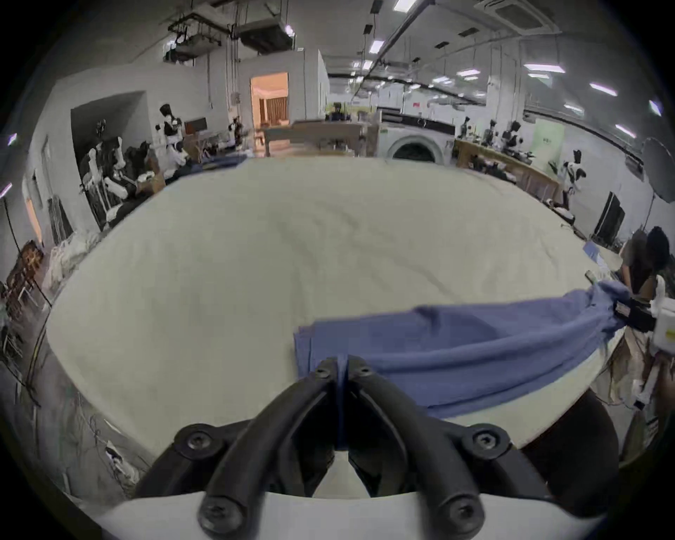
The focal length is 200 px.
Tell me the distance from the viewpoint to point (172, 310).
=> Around 18.8 cm
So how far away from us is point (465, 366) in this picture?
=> Around 14.8 cm
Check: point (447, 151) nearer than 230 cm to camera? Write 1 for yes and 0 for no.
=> 1
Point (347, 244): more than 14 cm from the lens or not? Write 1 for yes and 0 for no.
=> 1
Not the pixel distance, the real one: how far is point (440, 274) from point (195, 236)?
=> Around 41.2 cm
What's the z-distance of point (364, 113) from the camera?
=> Around 414.4 cm
